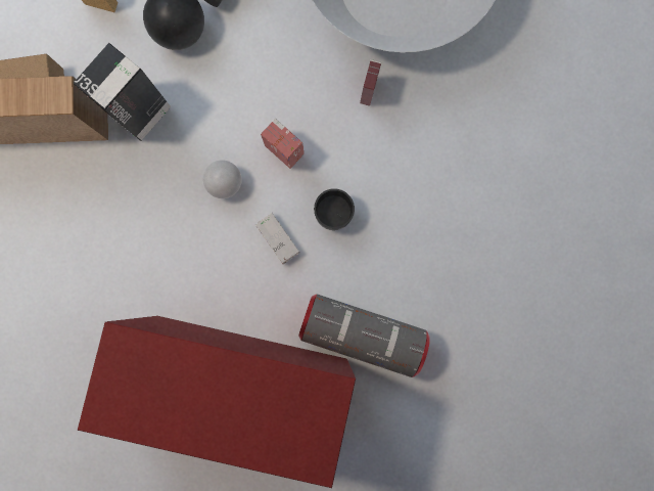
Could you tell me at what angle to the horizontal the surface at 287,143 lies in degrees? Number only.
0

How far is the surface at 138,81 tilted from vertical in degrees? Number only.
1

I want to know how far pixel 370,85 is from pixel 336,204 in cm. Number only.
13.5

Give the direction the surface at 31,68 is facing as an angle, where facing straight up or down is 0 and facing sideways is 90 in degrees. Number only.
0

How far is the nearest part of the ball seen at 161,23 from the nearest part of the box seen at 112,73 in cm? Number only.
4.3

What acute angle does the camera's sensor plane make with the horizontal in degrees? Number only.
5

